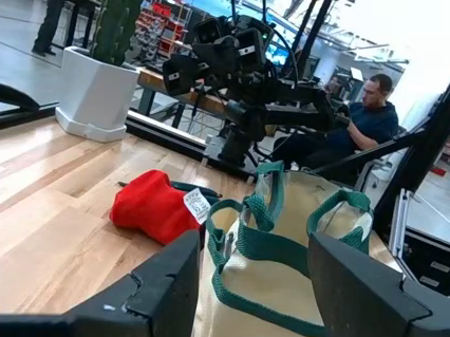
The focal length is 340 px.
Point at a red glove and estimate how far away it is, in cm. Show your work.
Position in the image: (150, 209)
Edge pixels: (120, 226), (184, 193)
Apparent size = sqrt((184 - 120)^2 + (226 - 193)^2) = 72 px
True size: about 8.4 cm
Depth = focal length * true size / apparent size = 340 * 8.4 / 72 = 39.7 cm
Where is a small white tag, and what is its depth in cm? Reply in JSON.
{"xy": [197, 204], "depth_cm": 39.1}
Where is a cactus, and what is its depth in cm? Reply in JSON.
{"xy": [112, 25], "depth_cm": 58.6}
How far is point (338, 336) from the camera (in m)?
0.085
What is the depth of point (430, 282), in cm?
80.9
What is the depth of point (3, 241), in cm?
32.9
